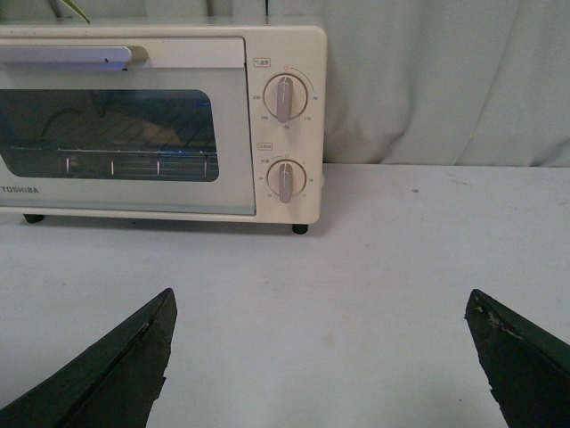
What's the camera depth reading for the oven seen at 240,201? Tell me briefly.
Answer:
Depth: 35.7 cm.
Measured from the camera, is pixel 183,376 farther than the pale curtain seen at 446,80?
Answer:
No
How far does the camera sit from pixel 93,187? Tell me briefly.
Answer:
Roughly 36.3 cm.
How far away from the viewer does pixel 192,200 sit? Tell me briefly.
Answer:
Depth: 36.2 cm.
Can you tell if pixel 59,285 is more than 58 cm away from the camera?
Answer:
No
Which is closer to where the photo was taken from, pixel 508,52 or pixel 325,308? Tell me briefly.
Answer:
It's pixel 325,308.
